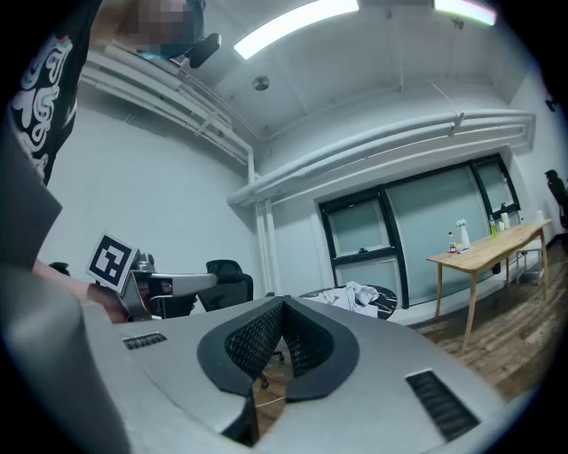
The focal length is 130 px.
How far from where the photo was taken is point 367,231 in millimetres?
1647

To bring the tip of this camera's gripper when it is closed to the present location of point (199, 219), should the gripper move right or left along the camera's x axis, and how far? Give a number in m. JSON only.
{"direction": "left", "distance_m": 0.981}

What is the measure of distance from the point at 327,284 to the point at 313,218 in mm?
844

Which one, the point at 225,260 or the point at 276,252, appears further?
the point at 276,252

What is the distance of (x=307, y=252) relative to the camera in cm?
170.2

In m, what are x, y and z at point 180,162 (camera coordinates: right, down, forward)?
(-1.263, -0.786, 1.313)

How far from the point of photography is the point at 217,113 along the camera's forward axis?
52.77 inches

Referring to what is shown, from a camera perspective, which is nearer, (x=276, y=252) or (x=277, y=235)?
(x=276, y=252)

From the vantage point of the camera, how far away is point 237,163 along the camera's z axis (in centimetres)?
219.7

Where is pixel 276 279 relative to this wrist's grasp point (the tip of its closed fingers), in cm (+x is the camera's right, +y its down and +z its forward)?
(-8.6, 62.7, 153.9)

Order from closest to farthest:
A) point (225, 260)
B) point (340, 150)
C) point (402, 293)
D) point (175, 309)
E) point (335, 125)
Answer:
point (175, 309) < point (225, 260) < point (340, 150) < point (402, 293) < point (335, 125)

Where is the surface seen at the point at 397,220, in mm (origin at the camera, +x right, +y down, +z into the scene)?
(1474, -83, 1438)

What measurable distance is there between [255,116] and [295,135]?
746mm

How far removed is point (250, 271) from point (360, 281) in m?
1.552

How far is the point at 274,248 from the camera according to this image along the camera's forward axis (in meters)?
1.744

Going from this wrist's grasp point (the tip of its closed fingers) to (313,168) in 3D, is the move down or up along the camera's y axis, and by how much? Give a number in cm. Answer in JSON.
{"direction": "up", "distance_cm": 70.0}

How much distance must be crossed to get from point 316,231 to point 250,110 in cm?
210.9

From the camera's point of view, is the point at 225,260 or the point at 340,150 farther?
the point at 340,150

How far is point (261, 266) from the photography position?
182.1 cm

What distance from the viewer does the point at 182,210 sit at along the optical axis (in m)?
1.260

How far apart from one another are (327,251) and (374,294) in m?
1.067

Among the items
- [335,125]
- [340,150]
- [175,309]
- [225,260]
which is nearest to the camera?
[175,309]

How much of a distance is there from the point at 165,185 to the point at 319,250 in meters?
1.928

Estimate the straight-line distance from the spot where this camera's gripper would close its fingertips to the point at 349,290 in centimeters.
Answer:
65.7

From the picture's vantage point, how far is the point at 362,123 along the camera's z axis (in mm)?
1366

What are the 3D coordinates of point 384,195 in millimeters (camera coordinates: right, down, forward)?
(1315, -407, 1483)

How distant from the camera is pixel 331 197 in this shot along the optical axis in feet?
5.765
